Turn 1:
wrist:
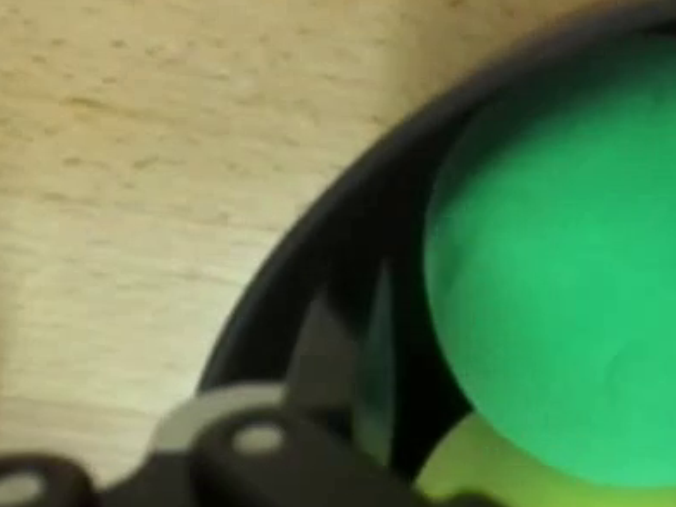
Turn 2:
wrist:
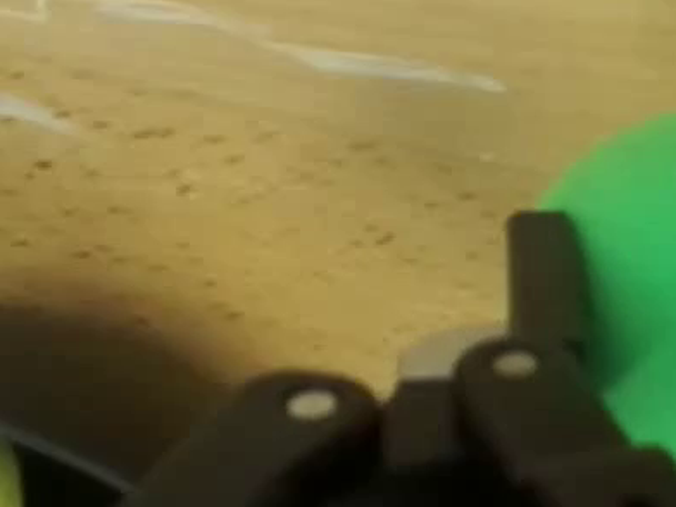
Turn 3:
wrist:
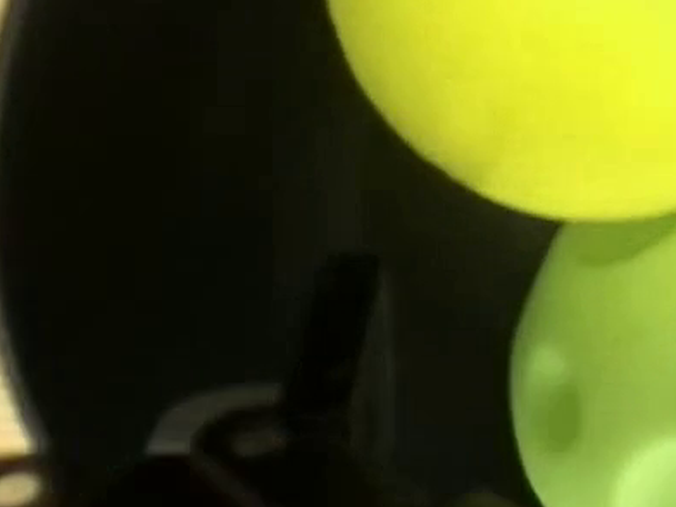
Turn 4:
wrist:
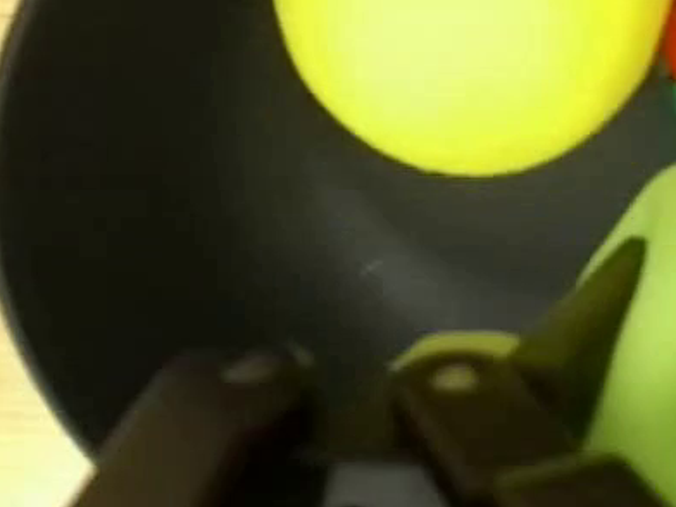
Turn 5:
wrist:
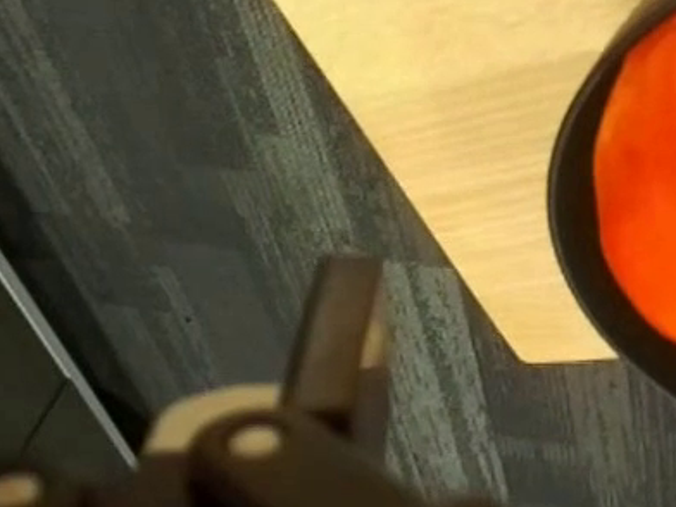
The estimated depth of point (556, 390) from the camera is 197.1 centimetres.
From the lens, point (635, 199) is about 21.2 centimetres away.
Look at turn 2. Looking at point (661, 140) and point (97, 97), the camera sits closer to point (661, 140).
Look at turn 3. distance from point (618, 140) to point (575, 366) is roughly 3.6 centimetres
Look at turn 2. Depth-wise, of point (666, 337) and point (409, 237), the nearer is point (666, 337).
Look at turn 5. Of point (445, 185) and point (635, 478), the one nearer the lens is point (445, 185).
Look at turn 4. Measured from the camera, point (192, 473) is 10.7 centimetres away.
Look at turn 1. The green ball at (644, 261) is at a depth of 15.5 centimetres.
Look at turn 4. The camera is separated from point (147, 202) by 23.0 centimetres.
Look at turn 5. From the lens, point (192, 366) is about 230.0 centimetres away.
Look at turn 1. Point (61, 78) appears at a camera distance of 22.6 centimetres.
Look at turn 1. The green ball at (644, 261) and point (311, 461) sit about 6.1 centimetres from each other.
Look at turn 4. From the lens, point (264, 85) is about 24.0 centimetres away.
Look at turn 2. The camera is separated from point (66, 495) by 25.7 centimetres.
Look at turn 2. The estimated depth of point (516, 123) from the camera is 21.4 centimetres.
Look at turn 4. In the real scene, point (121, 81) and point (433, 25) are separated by 6.4 centimetres, point to point.
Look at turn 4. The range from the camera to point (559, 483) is 9.4 centimetres.
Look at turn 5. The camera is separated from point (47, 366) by 222.7 centimetres.
